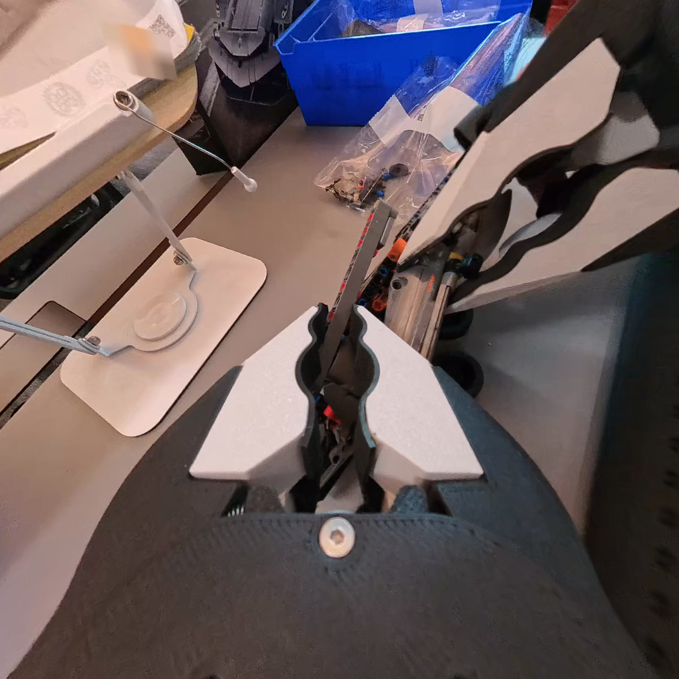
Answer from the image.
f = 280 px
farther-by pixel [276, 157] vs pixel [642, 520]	278 millimetres
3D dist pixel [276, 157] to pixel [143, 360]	349 millimetres
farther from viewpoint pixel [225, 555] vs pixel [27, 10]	Pixel [27, 10]
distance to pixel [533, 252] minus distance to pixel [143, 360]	-180 millimetres
